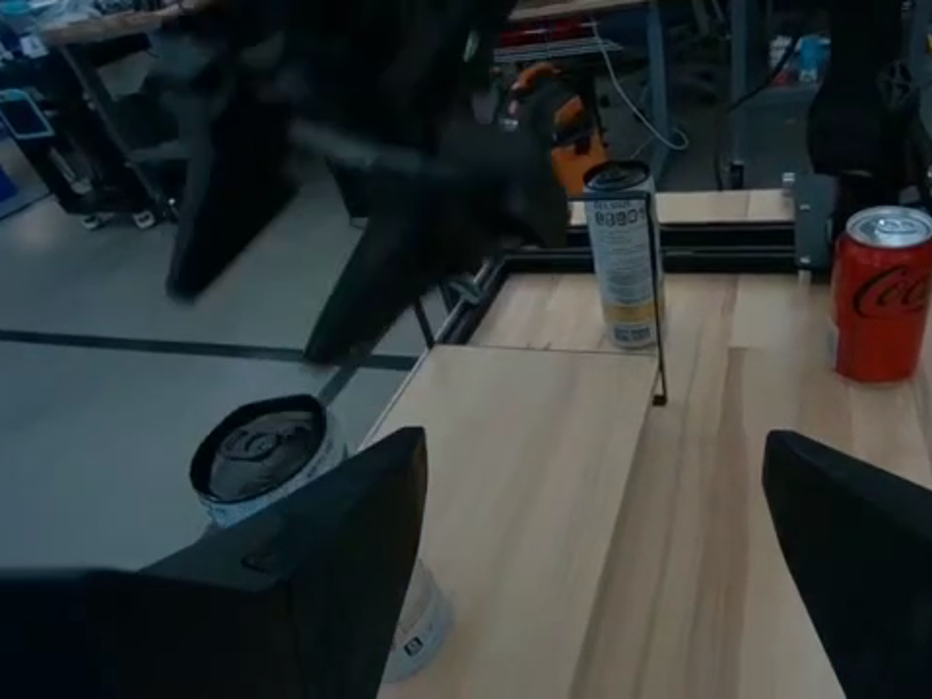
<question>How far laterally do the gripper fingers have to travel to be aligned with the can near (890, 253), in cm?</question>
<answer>right 20.7 cm</answer>
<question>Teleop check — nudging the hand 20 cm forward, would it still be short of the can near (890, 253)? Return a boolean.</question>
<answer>true</answer>
